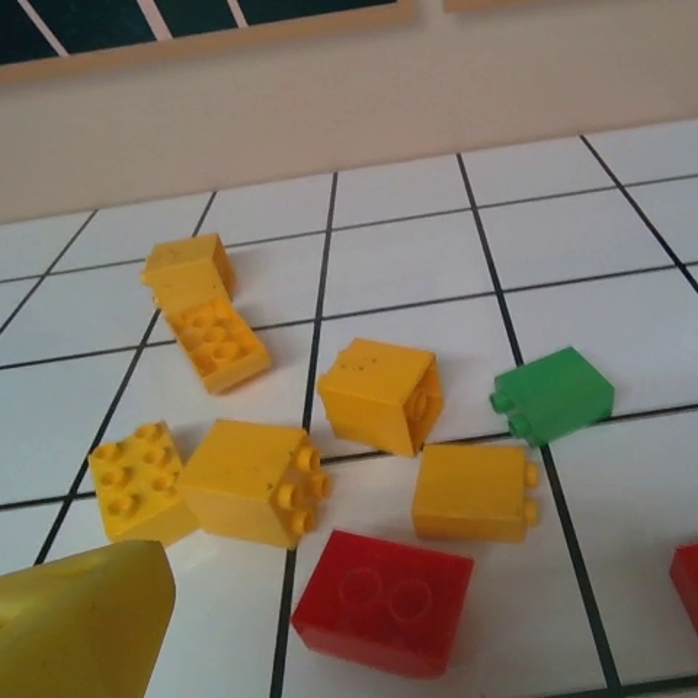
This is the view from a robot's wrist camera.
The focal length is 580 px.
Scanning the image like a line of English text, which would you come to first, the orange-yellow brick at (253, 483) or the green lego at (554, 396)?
The orange-yellow brick.
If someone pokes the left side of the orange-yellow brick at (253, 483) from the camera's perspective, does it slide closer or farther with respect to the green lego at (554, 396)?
Closer.
